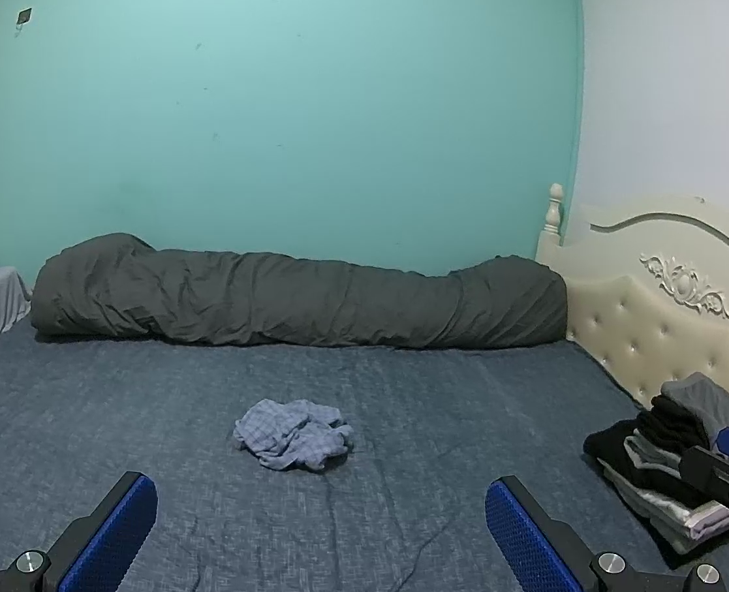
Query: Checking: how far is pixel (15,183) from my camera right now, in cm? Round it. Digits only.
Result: 109
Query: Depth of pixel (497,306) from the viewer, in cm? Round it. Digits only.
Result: 125
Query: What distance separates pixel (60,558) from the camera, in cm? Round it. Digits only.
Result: 5
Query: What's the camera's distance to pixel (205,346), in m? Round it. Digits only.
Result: 1.03
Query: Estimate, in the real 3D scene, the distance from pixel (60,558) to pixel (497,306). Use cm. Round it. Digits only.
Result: 130
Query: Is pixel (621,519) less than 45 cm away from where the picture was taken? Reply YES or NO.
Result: NO
